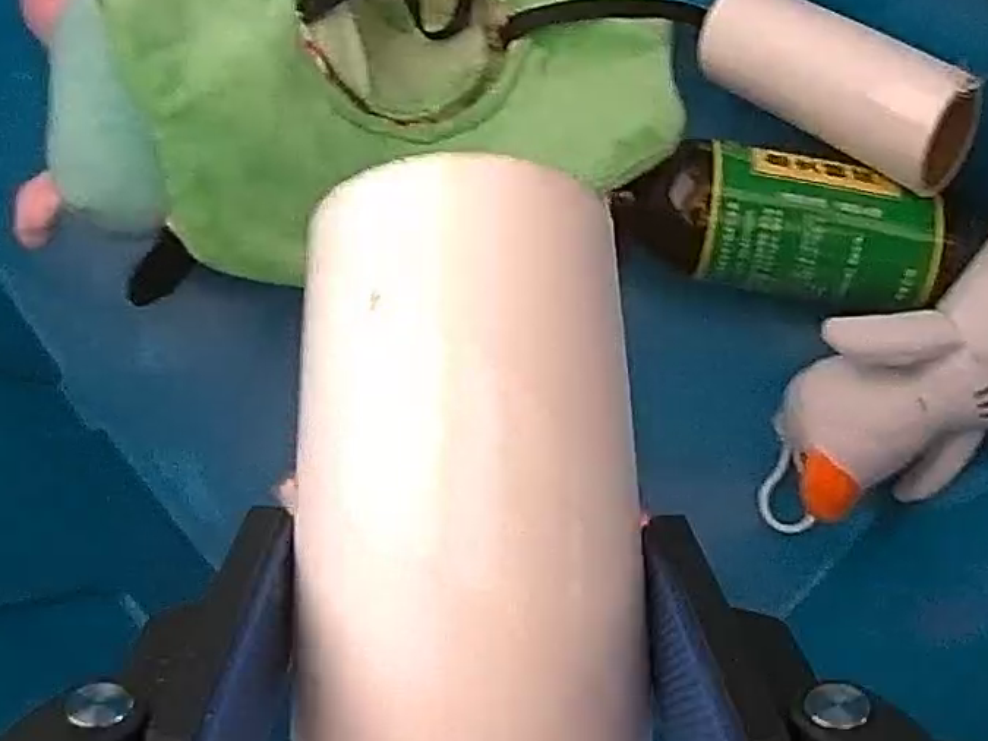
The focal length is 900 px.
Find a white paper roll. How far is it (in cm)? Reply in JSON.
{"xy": [466, 505], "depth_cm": 9.5}
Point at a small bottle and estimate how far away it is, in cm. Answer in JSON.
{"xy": [816, 229], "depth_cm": 24.2}
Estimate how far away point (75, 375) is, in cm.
29.4
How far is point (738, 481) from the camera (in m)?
0.271
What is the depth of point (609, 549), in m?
0.100
